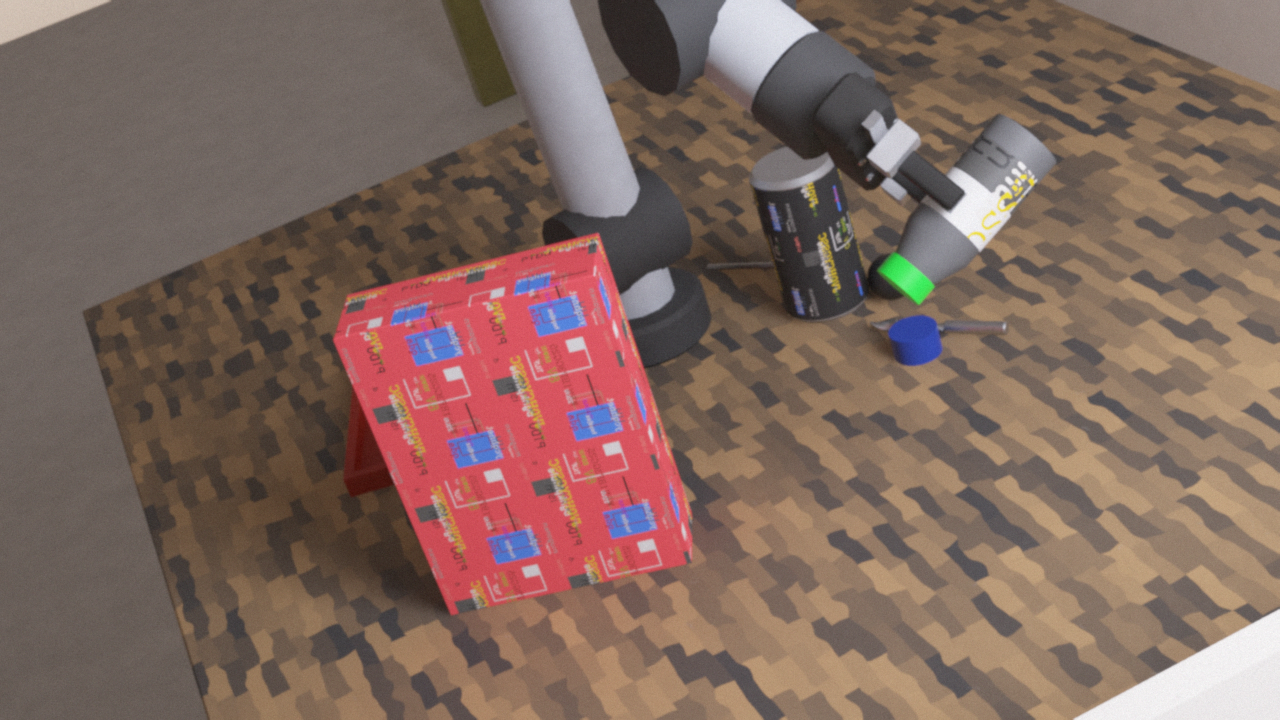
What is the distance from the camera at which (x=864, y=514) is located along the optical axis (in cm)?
119.8

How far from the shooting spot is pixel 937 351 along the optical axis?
4.357 ft

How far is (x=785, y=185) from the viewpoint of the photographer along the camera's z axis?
53.27 inches

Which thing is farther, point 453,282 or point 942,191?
point 453,282

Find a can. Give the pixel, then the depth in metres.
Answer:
(809, 235), 1.371 metres

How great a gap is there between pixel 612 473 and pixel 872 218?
0.457m

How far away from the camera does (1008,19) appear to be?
1793mm

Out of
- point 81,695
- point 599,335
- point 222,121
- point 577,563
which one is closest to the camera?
point 599,335

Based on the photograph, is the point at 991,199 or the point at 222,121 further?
the point at 222,121

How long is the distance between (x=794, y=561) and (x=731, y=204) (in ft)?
1.705

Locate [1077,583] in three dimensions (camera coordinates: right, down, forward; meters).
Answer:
(0.253, 0.129, 1.085)

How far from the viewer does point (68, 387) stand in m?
3.353

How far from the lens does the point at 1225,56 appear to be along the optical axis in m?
1.571

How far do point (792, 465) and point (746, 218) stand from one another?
0.381 m

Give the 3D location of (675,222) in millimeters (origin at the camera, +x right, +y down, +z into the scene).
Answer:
(27, -103, 1405)

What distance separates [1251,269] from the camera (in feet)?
4.300

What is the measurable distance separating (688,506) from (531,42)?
1.156 feet

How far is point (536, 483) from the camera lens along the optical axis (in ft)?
3.855
